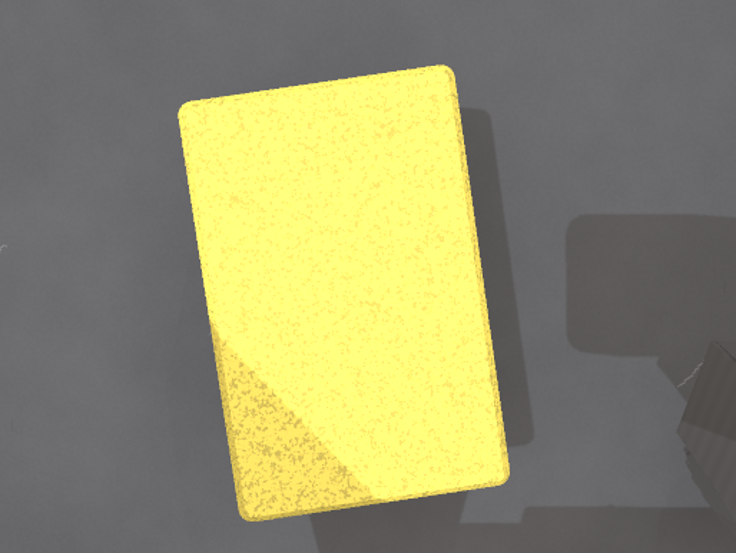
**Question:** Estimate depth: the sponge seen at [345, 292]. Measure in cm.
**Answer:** 13.2

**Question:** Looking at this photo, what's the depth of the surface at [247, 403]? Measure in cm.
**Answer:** 13.2

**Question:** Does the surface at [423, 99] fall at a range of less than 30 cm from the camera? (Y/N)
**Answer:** Y

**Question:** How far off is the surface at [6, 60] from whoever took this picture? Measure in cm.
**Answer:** 16.0

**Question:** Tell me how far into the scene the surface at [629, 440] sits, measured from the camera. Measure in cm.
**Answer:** 17.9

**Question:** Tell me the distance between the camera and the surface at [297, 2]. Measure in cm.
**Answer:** 16.4

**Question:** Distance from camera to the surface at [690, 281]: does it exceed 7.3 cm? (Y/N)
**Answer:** Y

